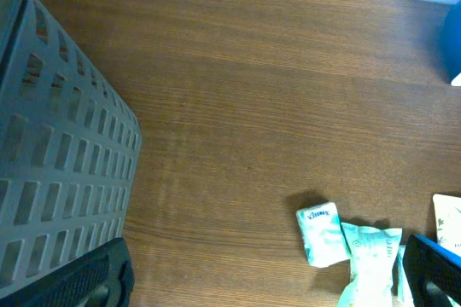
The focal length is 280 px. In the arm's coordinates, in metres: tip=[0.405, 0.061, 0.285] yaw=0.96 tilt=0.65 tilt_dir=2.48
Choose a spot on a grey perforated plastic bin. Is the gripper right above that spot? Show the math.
Grey perforated plastic bin: pixel (67, 133)
Where the gripper would land: (259, 218)
Gap right in the picture: about -0.147 m
Gap up in the picture: about 0.068 m
Picture right, in the arm's axes = (cos(yaw), sin(yaw)) = (cos(0.96), sin(0.96)) = (0.574, 0.819)
Picture up, in the arm's axes = (-sin(yaw), cos(yaw)) = (-0.819, 0.574)
Move = gap right * picture right + gap up * picture up = -0.147 * (0.574, 0.819) + 0.068 * (-0.819, 0.574) = (-0.140, -0.081) m
New position = tip + move = (0.405, 0.061) + (-0.140, -0.081) = (0.265, -0.020) m
Length of the move = sqrt((-0.140)^2 + (-0.081)^2) = 0.162 m
Lined up (within 0.02 m)? 0.162 >= 0.02, so no
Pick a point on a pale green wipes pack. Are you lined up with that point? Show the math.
Pale green wipes pack: pixel (325, 248)
Where the gripper would land: (259, 218)
Gap right in the picture: about 0.086 m
Gap up in the picture: about -0.035 m
Picture right, in the arm's axes = (cos(yaw), sin(yaw)) = (cos(0.96), sin(0.96)) = (0.574, 0.819)
Picture up, in the arm's axes = (-sin(yaw), cos(yaw)) = (-0.819, 0.574)
Move = gap right * picture right + gap up * picture up = 0.086 * (0.574, 0.819) + (-0.035) * (-0.819, 0.574) = (0.078, 0.050) m
New position = tip + move = (0.405, 0.061) + (0.078, 0.050) = (0.483, 0.111) m
Length of the move = sqrt(0.078^2 + 0.050^2) = 0.093 m
Lined up (within 0.02 m)? 0.093 >= 0.02, so no
